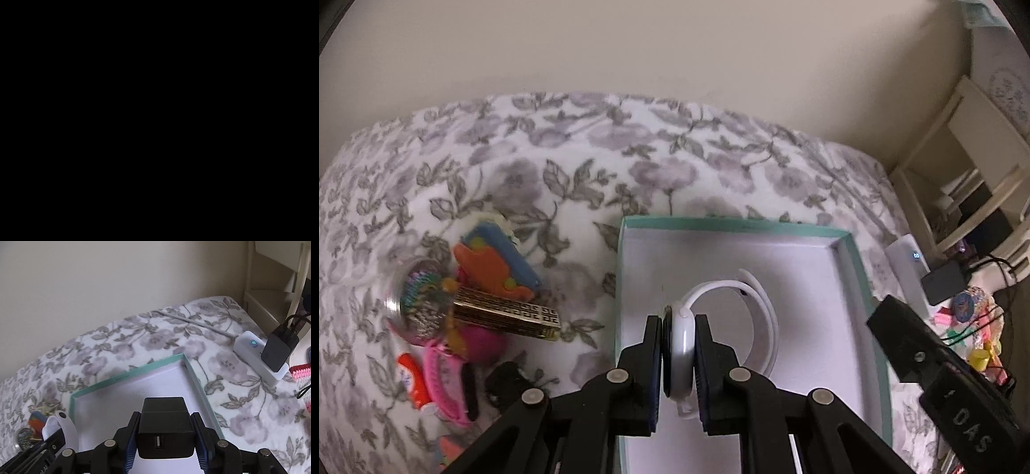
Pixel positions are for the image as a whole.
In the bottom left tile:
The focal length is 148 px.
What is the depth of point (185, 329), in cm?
32.1
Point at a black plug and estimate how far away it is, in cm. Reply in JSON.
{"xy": [279, 349], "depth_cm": 16.4}
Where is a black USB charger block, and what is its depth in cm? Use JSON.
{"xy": [165, 431], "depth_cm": 9.2}
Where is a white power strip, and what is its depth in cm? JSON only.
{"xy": [257, 357], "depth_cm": 22.2}
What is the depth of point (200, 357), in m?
0.28
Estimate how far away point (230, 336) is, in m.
0.29
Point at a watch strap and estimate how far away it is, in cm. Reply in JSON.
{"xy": [66, 428], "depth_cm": 13.3}
